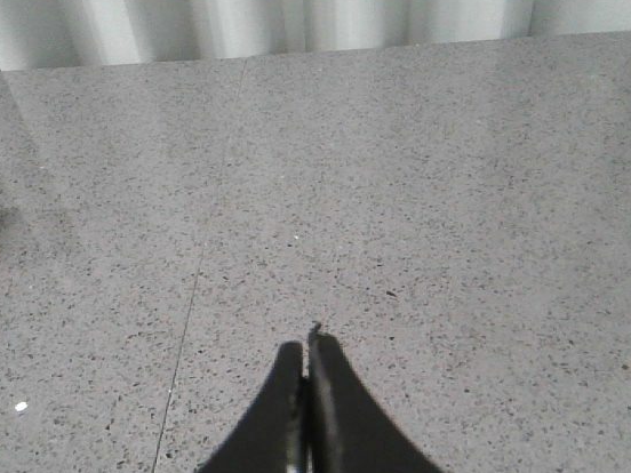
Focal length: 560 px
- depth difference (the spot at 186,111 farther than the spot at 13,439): 25 cm
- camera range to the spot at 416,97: 53 cm
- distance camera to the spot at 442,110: 51 cm
